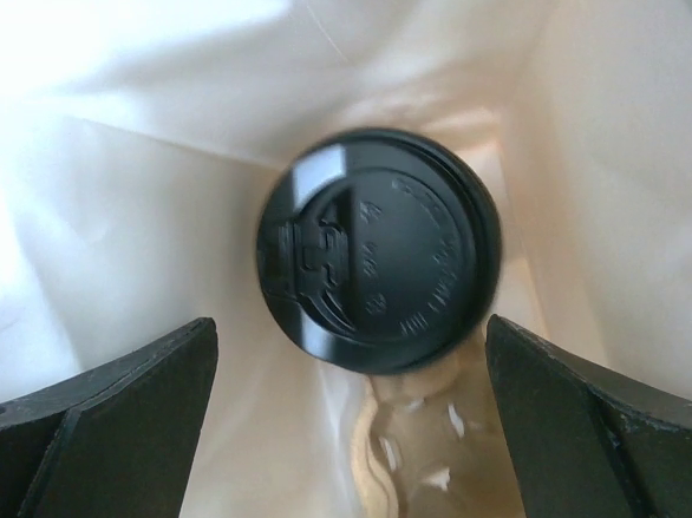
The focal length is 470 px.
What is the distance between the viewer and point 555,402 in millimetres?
96

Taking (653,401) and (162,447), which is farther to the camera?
(162,447)

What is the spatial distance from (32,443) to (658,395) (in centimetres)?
10.3

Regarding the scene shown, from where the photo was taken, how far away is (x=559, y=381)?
9.4 centimetres

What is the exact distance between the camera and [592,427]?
0.081m

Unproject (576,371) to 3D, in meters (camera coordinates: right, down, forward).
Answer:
(0.048, 0.023, 0.095)

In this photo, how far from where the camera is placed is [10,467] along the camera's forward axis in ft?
0.197

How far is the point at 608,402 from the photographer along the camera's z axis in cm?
7.8

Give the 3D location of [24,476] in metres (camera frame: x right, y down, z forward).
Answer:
(-0.044, 0.030, 0.063)

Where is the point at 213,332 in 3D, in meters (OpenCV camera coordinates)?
(-0.042, 0.023, 0.146)

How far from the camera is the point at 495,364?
0.445 ft

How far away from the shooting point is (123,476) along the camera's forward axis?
89 mm

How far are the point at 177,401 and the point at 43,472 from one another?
50 millimetres

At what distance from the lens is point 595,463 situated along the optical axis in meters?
0.079

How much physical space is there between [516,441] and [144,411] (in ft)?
0.299

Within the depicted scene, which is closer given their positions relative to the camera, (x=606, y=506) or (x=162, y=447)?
(x=606, y=506)

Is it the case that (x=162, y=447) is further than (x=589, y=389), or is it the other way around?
(x=162, y=447)

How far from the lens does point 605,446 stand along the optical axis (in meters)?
0.076

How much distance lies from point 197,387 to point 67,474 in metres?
0.059

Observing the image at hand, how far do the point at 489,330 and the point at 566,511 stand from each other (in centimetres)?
6.0

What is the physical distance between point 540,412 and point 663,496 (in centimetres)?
4.1
